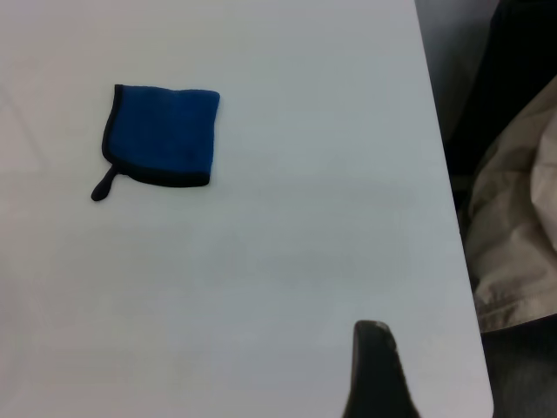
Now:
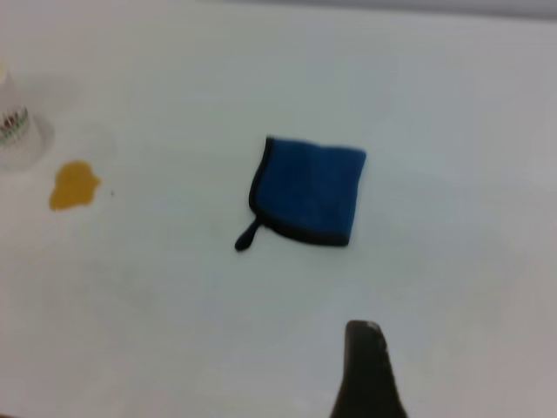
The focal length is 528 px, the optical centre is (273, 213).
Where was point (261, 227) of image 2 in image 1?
[118, 175]
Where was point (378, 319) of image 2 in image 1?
[244, 248]
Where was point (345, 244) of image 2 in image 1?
[207, 182]
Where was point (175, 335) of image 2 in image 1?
[32, 294]
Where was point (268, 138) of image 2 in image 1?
[117, 86]
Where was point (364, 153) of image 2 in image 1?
[217, 96]
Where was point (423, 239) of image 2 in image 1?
[280, 171]
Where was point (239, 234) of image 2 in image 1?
[95, 185]
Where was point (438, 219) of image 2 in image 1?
[292, 151]
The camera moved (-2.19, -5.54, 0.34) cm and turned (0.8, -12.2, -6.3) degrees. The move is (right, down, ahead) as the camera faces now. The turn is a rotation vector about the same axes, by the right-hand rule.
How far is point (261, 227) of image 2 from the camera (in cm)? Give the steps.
In image 1: (118, 175)
Lens distortion: small
With the camera's turn undone = (118, 175) rotated by (-0.8, 12.2, 6.3) degrees = (239, 174)
Shift in y = 174 - 227 = -53 px
Pixels from centre = 174 - 213 = -39 px
Depth = (focal length * move down - pixels from centre * move ahead) / shift = (528 * (-5.54) - (-39) * 0.34) / (-53) = (-2925.12 - (-13.26)) / (-53) = -2911.86 / (-53) = 54.9 cm
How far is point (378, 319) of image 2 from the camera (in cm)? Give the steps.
In image 1: (244, 248)
Lens distortion: small
With the camera's turn undone = (244, 248) rotated by (-0.8, 12.2, 6.3) degrees = (353, 259)
Shift in y = 259 - 319 = -60 px
Pixels from centre = 259 - 213 = 46 px
Depth = (focal length * move down - pixels from centre * move ahead) / shift = (528 * (-5.54) - 46 * 0.34) / (-60) = (-2925.12 - 15.64) / (-60) = -2940.76 / (-60) = 49.0 cm
